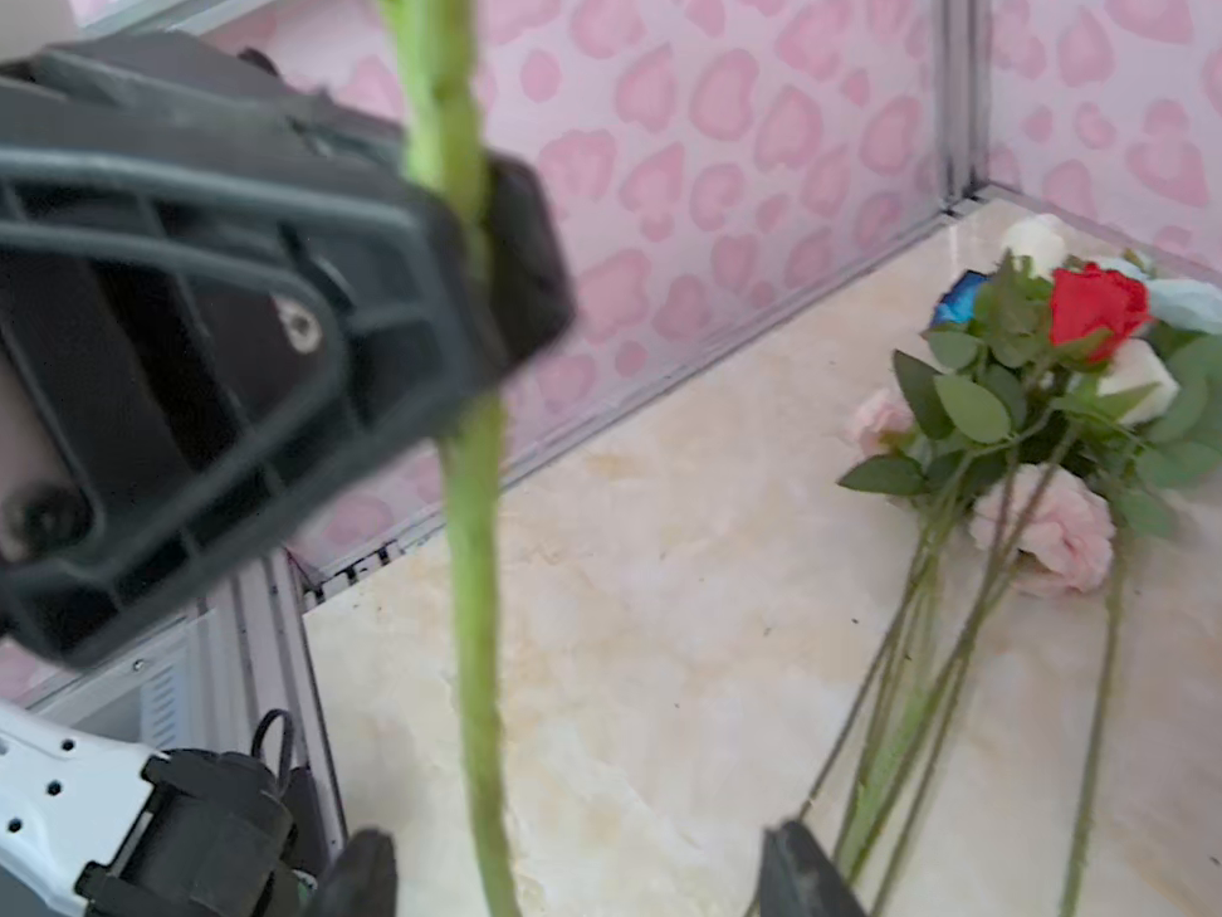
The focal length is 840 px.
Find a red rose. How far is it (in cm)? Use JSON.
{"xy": [1094, 300], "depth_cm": 49.5}
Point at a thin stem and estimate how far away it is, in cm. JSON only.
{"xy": [1085, 813], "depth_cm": 40.6}
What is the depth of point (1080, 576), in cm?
47.9
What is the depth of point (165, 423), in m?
0.103
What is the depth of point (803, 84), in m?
0.741
